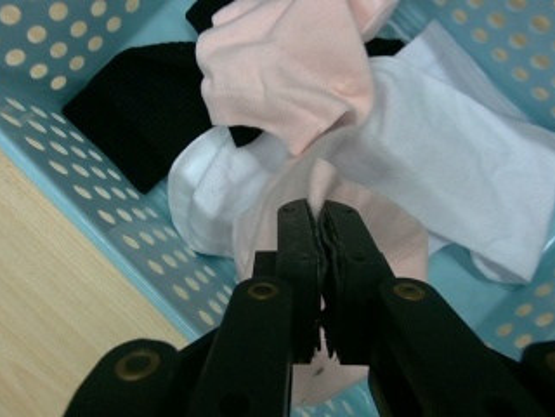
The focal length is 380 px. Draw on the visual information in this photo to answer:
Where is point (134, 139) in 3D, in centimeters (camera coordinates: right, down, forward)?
(-8.3, -4.0, 22.1)

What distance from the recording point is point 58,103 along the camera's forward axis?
21.7cm

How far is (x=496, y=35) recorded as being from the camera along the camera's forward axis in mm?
191

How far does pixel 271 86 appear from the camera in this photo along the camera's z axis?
0.593 feet

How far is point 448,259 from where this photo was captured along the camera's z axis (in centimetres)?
22.0

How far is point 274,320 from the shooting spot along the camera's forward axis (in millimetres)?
63

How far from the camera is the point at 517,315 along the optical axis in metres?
0.201

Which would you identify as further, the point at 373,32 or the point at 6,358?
the point at 6,358

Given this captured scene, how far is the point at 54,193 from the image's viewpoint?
0.146 m

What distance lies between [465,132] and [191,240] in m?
0.160

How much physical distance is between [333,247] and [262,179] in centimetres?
13.2

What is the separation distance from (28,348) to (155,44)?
0.654ft

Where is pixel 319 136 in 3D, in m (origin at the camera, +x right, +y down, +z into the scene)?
(0.021, -0.036, 0.186)

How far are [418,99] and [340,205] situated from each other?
4.38 inches

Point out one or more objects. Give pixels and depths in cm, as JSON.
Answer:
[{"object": "pink cloth", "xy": [288, 59], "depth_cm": 17.9}]

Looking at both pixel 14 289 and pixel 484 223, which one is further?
pixel 14 289

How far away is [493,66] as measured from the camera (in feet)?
0.684

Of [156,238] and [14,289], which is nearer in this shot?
[156,238]
